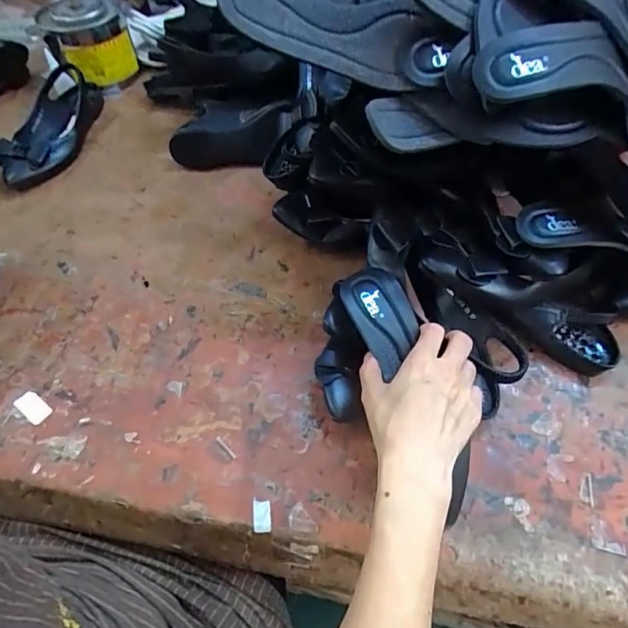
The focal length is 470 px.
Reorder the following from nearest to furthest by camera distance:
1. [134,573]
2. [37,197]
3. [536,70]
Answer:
[536,70] → [134,573] → [37,197]

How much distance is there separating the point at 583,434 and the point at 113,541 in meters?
0.469

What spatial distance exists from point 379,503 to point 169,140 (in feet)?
1.997

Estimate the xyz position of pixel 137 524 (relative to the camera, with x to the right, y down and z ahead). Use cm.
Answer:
(-16.3, 19.4, 43.9)

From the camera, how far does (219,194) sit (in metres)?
0.679

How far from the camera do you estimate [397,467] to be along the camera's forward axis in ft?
1.082

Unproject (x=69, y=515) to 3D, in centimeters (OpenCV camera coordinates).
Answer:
(-23.1, 19.0, 45.0)

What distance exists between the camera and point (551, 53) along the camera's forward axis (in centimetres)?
34.6

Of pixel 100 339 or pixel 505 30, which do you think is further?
pixel 100 339

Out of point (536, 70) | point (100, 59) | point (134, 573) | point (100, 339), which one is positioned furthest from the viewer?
point (100, 59)

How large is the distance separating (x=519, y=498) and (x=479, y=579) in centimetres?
8.0

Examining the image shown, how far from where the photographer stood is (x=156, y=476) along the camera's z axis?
44.6cm

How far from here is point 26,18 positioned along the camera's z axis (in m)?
1.012

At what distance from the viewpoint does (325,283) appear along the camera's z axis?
0.566m

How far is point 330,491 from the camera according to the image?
43.2 cm

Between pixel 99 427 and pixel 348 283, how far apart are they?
0.289 m

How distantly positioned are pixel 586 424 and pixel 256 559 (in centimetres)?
33.9

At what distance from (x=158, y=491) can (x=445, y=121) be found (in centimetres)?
42.2

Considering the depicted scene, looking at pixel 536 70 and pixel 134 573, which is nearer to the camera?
pixel 536 70

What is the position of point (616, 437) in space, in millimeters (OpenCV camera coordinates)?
(291, 119, 449)

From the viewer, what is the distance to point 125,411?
487 millimetres

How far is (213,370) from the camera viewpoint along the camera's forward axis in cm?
51.0

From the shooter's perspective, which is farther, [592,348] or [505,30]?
[592,348]
